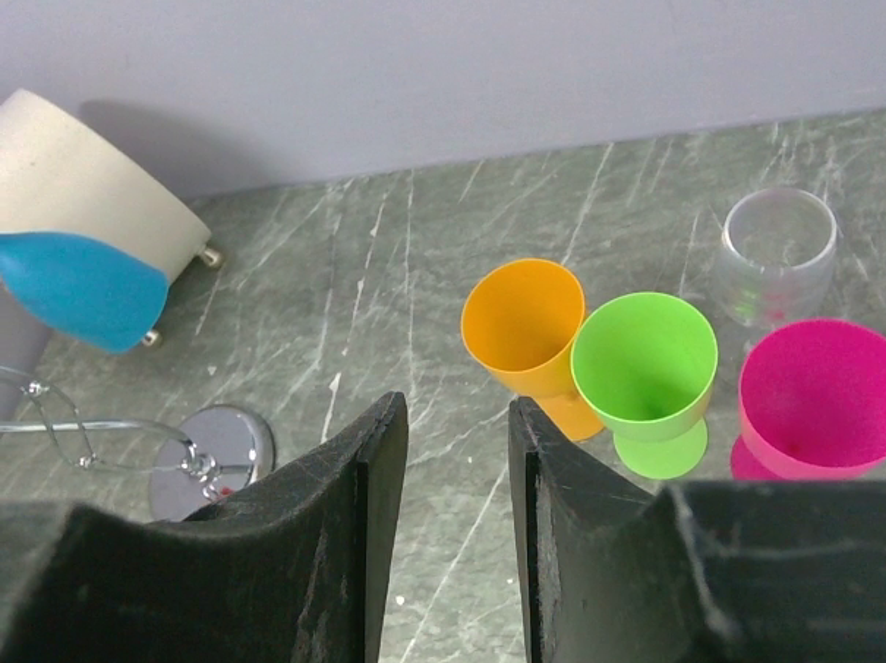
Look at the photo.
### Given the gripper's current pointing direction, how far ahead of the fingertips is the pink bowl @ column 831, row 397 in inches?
~4.2 inches.

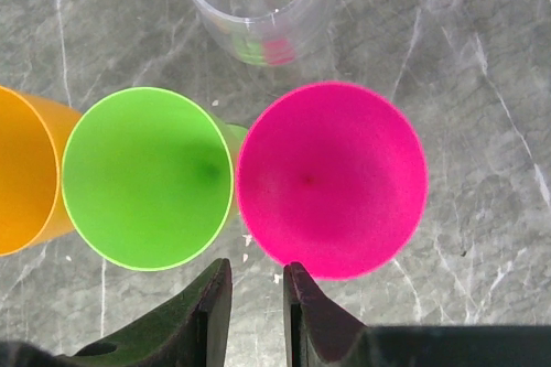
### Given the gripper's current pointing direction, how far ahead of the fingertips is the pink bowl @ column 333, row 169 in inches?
~2.8 inches.

